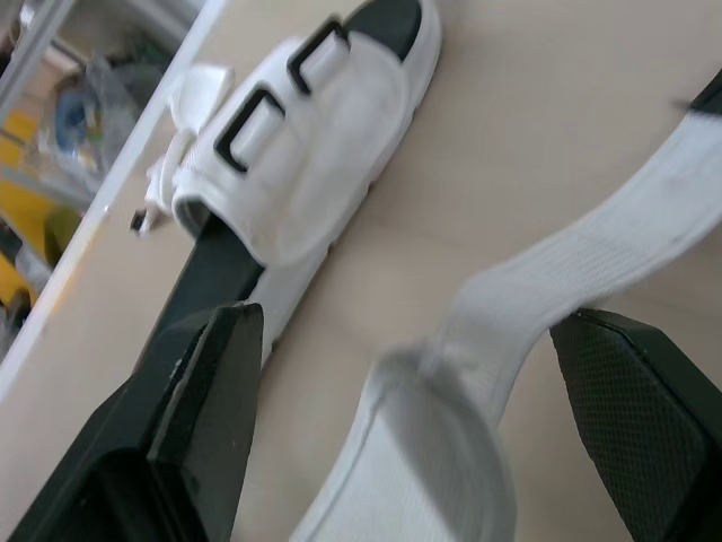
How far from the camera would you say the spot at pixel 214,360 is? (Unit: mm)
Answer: 69 millimetres
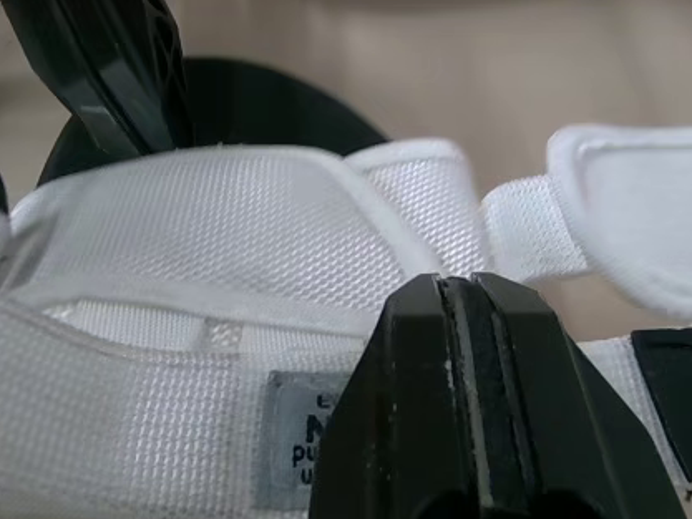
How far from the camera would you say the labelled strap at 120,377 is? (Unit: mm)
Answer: 92 millimetres
